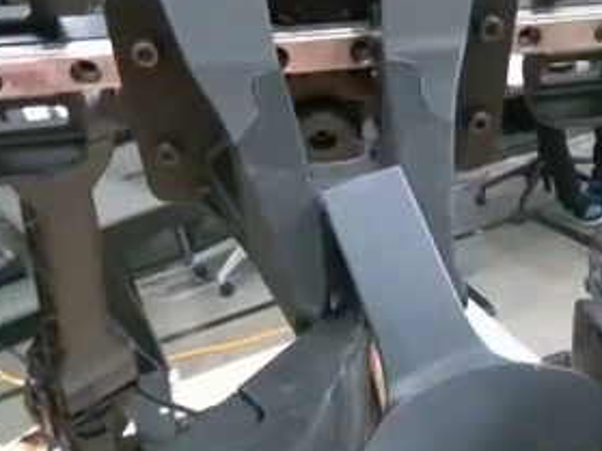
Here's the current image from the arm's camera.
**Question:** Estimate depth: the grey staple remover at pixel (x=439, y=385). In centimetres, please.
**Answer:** Roughly 9.2 cm from the viewpoint.

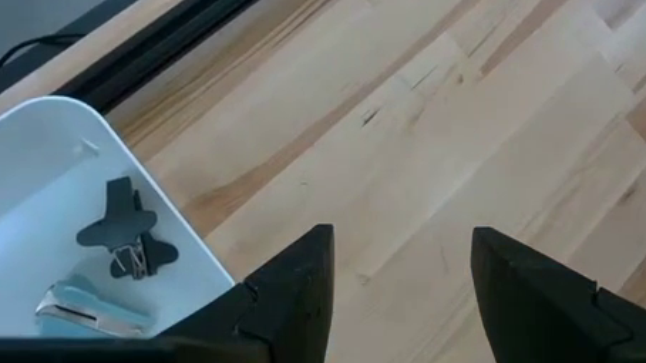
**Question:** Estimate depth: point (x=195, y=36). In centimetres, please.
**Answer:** Roughly 30.3 cm from the viewpoint.

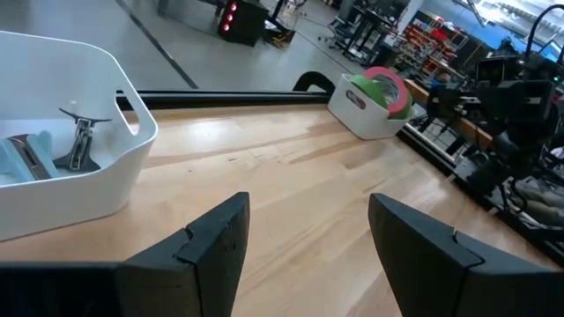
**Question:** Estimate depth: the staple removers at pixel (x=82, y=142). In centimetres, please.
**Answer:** Roughly 25.6 cm from the viewpoint.

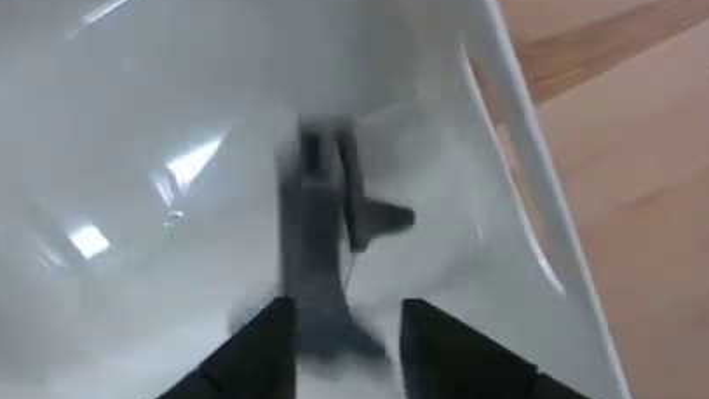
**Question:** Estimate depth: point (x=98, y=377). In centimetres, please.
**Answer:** Roughly 20.9 cm from the viewpoint.

